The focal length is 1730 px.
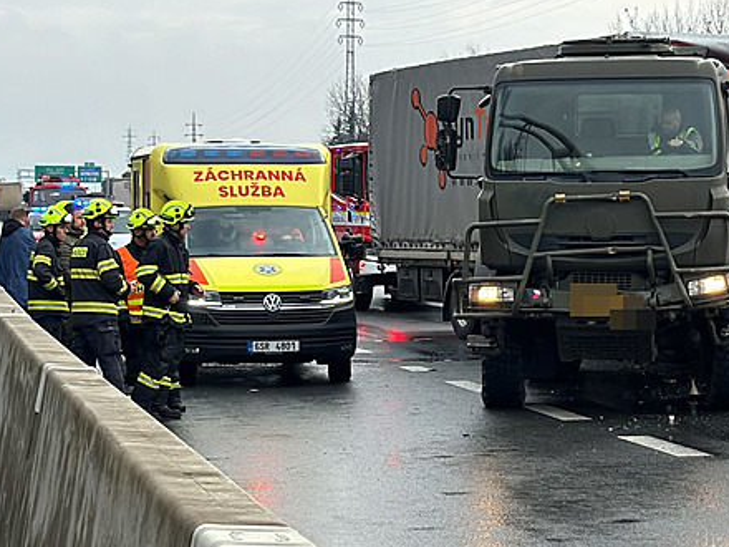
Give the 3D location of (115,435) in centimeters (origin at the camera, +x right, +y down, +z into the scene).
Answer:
(-75, 49, 524)

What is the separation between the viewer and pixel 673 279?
12896mm

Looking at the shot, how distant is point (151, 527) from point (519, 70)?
995 cm

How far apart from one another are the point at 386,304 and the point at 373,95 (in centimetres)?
467

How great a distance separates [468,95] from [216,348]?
7725 mm

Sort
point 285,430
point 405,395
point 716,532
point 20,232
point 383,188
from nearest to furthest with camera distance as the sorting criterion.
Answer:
point 716,532 → point 285,430 → point 405,395 → point 20,232 → point 383,188

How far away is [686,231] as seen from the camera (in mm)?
13202

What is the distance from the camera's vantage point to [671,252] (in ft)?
43.0

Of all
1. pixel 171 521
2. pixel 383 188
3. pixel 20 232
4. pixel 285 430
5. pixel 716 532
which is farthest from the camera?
pixel 383 188

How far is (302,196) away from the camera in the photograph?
17.6 meters

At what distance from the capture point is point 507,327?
539 inches

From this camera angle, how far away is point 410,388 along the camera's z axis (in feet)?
52.2

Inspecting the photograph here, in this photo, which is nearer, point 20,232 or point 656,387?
point 656,387

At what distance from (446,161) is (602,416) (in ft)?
9.24

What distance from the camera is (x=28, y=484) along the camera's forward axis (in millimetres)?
6810

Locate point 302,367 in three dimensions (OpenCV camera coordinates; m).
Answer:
(-0.66, 1.00, 18.41)

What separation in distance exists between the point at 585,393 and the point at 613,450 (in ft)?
12.2

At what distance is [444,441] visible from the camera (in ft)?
39.7

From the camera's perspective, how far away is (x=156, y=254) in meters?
13.4

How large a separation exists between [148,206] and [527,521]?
10.1 metres

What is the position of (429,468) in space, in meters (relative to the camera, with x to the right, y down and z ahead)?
(0.41, 1.22, 10.79)

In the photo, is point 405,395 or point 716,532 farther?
point 405,395

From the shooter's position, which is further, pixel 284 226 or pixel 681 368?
pixel 284 226
